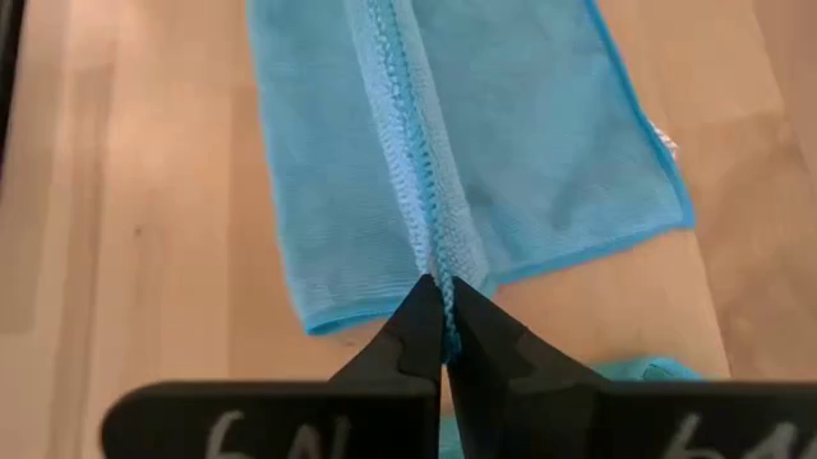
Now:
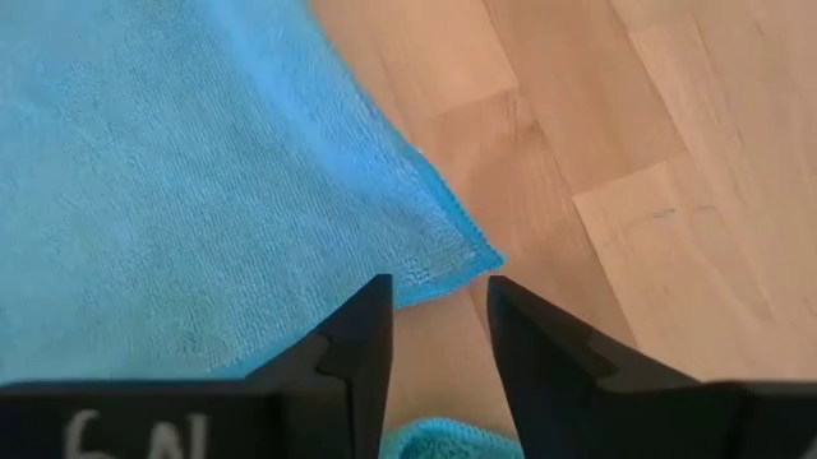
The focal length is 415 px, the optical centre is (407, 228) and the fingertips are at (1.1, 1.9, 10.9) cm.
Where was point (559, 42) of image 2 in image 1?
out of view
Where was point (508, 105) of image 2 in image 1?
[772, 131]
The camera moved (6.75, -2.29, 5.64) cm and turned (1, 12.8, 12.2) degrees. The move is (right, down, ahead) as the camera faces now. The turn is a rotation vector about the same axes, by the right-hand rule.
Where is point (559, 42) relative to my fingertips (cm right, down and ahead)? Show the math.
Match in image 1: out of view, so can't triangulate
Depth ≈ 16.3 cm
Right of the camera = (x - centre x) · depth / focal length = (559 - 407) · 16.3 / 415 = 6.0 cm
Down from the camera = (y - centre y) · depth / focal length = (42 - 228) · 16.3 / 415 = -7.3 cm
From the fingertips = (right, down, depth) - fingertips = (6.0, -7.3, 16.3) - (1.1, 1.9, 10.9) = (4.9, -9.2, 5.4) cm
If I closed now, would that point be between the fingertips? no
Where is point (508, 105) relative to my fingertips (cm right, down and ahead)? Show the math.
Match in image 1: (772, 131)
Lens distortion: small
Corrected for the turn = (772, 131) rotated by (-1, -12.8, -12.2) degrees = (610, 97)
Parallax in x = 610 - 508 = 102 px
Pixels from centre = 610 - 407 = 203 px
Depth = (focal length · move right - pixels from centre · move ahead) / parallax = (415 · 6.75 - 203 · 5.64) / 102 = (2801.25 - 1144.92) / 102 = 1656.33 / 102 = 16.2 cm
Right of the camera = (x - centre x) · depth / focal length = (508 - 407) · 16.2 / 415 = 3.9 cm
Down from the camera = (y - centre y) · depth / focal length = (105 - 228) · 16.2 / 415 = -4.8 cm
From the fingertips = (right, down, depth) - fingertips = (3.9, -4.8, 16.2) - (1.1, 1.9, 10.9) = (2.8, -6.7, 5.3) cm
If I closed now, would that point be between the fingertips? no
